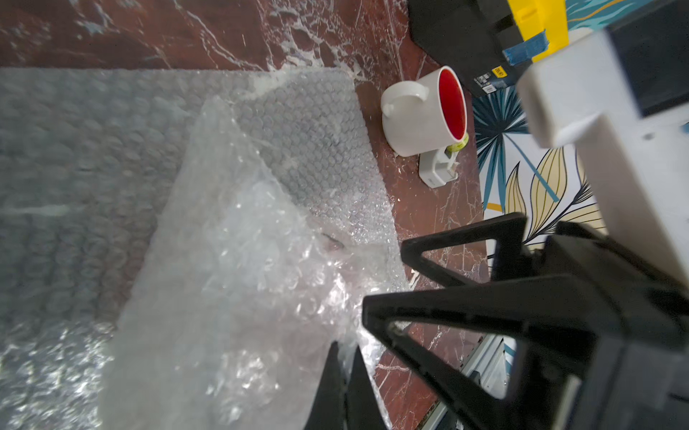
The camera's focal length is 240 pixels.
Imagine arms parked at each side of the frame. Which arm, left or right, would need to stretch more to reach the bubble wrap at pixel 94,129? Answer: right
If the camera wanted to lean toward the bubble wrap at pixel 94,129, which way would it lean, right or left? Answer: left
